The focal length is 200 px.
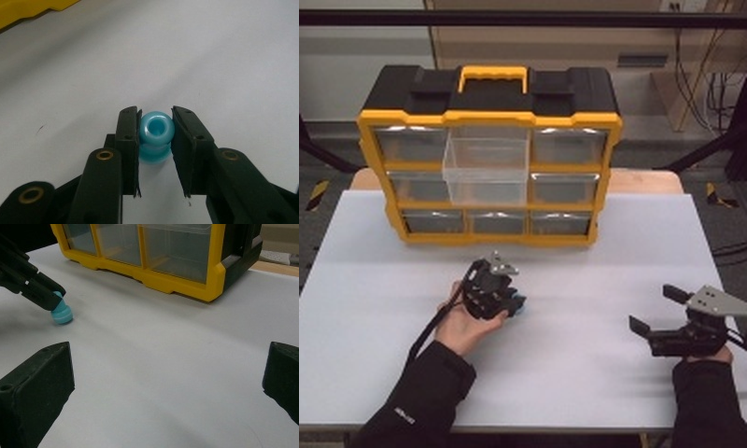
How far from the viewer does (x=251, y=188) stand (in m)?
0.056

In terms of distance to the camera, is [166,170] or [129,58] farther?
[129,58]

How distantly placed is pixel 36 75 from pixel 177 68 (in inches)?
4.24

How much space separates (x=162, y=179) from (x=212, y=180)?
0.195ft

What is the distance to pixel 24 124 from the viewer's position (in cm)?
12.9

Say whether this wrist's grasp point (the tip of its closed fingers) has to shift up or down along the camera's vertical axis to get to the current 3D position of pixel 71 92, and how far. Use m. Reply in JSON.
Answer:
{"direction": "up", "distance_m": 0.021}

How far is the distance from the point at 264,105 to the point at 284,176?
2.00 inches

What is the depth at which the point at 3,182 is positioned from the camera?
11.4 cm

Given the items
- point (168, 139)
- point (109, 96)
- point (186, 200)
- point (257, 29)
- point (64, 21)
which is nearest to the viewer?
point (168, 139)

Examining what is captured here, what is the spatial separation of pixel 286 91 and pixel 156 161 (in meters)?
0.121

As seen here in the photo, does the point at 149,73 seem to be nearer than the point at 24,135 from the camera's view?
No

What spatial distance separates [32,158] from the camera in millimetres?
121

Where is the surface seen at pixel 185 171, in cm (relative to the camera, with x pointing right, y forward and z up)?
(1.4, 8.1, -2.3)

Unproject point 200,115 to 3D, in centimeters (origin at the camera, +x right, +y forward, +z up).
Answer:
(3.6, 14.8, -0.2)

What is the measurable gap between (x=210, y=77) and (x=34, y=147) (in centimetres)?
13.6

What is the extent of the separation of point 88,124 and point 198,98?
0.268 ft

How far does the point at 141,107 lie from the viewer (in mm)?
144

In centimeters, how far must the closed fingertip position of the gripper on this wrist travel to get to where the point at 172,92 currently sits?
4.7

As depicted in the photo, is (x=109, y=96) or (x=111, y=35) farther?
(x=111, y=35)

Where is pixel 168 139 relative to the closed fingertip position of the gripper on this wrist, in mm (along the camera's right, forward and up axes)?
(7, -27, -4)

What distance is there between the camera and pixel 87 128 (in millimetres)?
133

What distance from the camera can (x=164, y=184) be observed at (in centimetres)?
12.6

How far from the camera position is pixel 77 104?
0.456ft

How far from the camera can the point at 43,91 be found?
0.140 m

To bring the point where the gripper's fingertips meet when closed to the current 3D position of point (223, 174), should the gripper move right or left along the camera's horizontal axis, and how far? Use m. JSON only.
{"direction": "right", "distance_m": 0.022}

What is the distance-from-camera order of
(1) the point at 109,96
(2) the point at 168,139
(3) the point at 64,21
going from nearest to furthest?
(2) the point at 168,139 < (1) the point at 109,96 < (3) the point at 64,21

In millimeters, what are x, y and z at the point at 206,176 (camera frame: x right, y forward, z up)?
(21, 76, -24)
